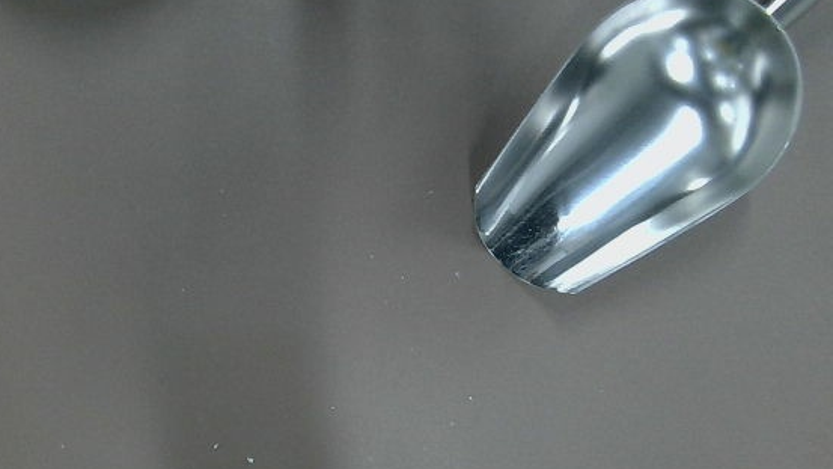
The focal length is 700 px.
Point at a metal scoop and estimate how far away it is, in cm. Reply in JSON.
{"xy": [671, 113], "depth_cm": 31.0}
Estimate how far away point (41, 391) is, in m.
0.366
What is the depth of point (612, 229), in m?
0.321
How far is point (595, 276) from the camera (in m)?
0.329
